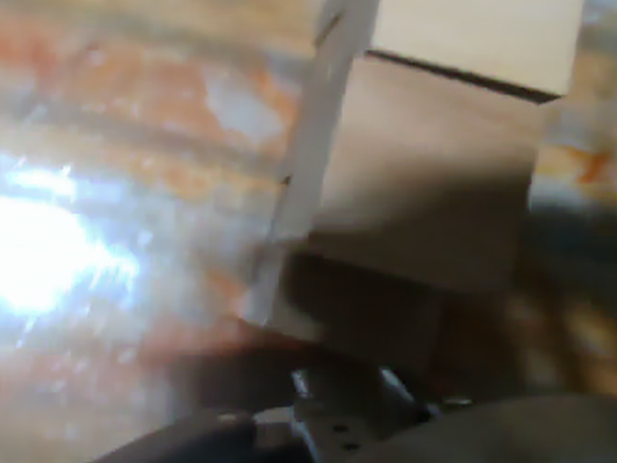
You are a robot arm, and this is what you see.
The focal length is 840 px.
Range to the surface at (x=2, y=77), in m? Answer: 0.335 m
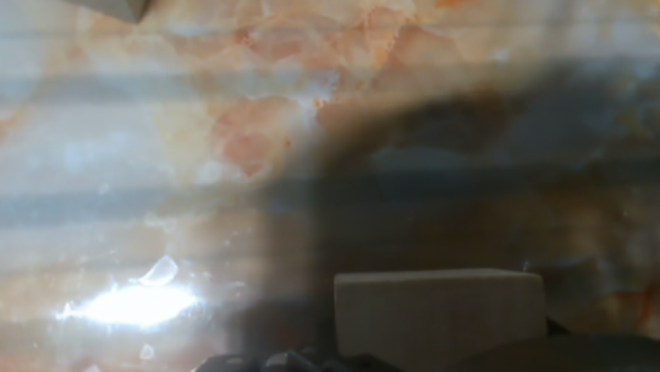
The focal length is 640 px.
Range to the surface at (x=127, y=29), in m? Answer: 0.251 m
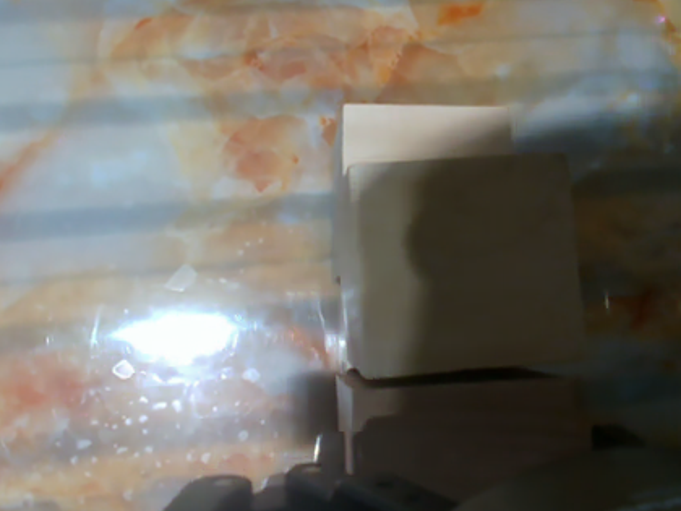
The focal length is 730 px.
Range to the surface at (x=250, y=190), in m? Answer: 0.310 m
